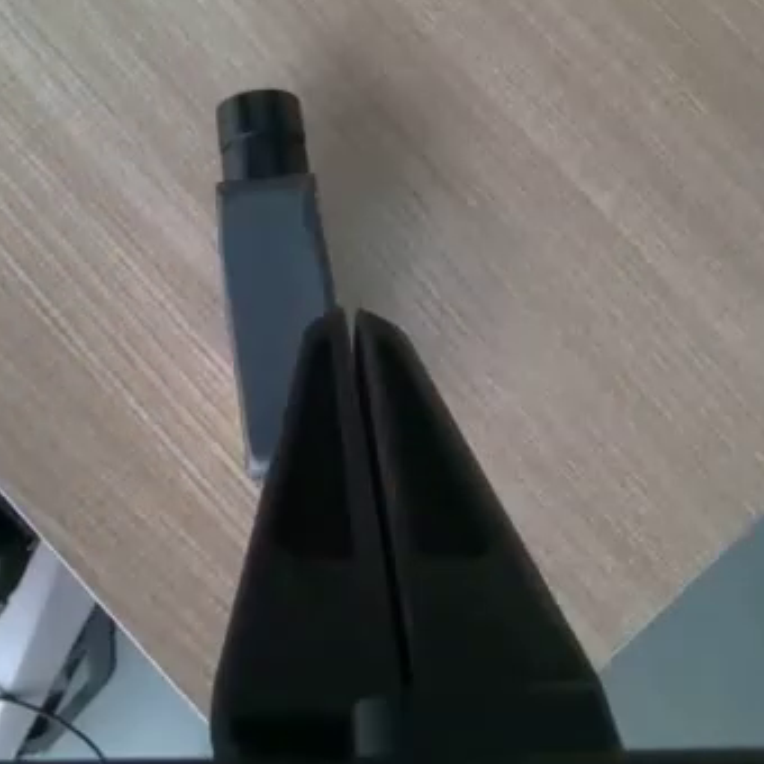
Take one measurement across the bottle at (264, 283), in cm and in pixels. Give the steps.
Physical span ~ 3.3 cm
Edge pixels: (226, 289), (331, 275)
Span in the image = sqrt((331 - 226)**2 + (289 - 275)**2) = 106 px
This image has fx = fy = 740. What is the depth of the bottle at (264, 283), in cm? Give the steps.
Distance from the camera = focal length * physical span / span in the image = 740 * 3.3 / 106 = 23.0 cm
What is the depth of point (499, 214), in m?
0.294
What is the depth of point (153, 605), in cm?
29.0
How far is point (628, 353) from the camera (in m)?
0.290
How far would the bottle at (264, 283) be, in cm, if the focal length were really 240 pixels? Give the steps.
Distance from the camera = focal length * physical span / span in the image = 240 * 3.3 / 106 = 7.5 cm
